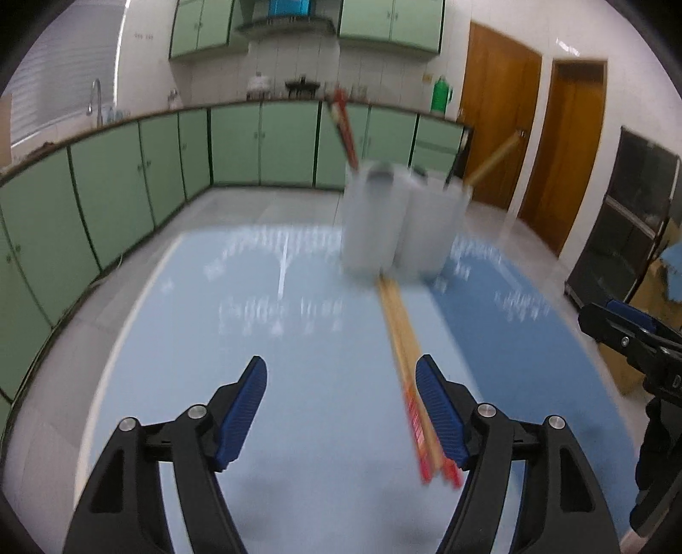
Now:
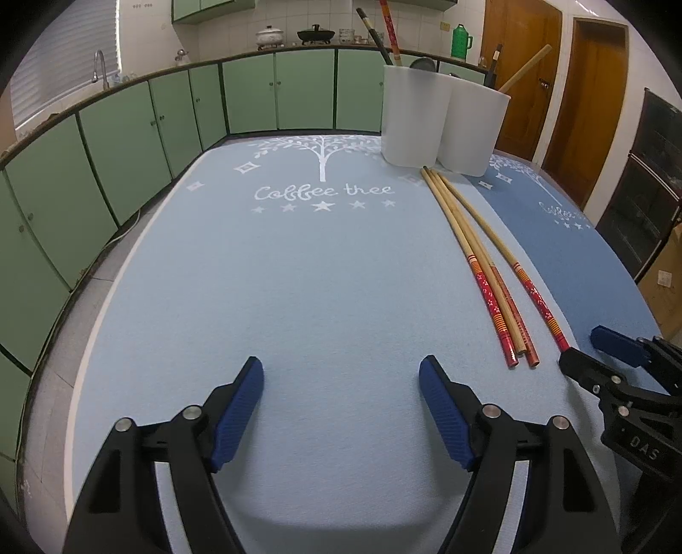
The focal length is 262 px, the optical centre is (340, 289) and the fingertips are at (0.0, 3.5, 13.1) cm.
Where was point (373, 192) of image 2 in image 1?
[324, 311]
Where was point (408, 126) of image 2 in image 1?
[365, 233]
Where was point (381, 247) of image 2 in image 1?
[323, 379]
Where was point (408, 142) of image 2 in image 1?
[364, 248]
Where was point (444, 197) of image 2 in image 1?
[392, 313]
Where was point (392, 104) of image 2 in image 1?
[350, 212]
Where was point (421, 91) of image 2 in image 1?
[378, 202]
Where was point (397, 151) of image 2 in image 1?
[353, 256]
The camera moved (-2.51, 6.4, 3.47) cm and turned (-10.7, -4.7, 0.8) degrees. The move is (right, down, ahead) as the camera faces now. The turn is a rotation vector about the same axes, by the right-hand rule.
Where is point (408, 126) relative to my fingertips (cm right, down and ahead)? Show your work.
In image 1: (365, 233)
Lens distortion: too large to triangulate
Depth ~ 24.0 cm
Right of the camera ~ 7.5 cm
Down from the camera ~ -17.9 cm
From the fingertips = (right, down, depth) - fingertips = (7.5, -17.9, 24.0) - (0.0, 3.5, 13.1) = (7.5, -21.4, 10.9) cm
Is that point where the fingertips would close? no
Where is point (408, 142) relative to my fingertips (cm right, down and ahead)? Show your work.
In image 1: (364, 248)
Lens distortion: too large to triangulate
Depth ~ 25.7 cm
Right of the camera ~ 7.7 cm
Down from the camera ~ -16.7 cm
From the fingertips = (right, down, depth) - fingertips = (7.7, -16.7, 25.7) - (0.0, 3.5, 13.1) = (7.7, -20.2, 12.6) cm
Is that point where the fingertips would close? no
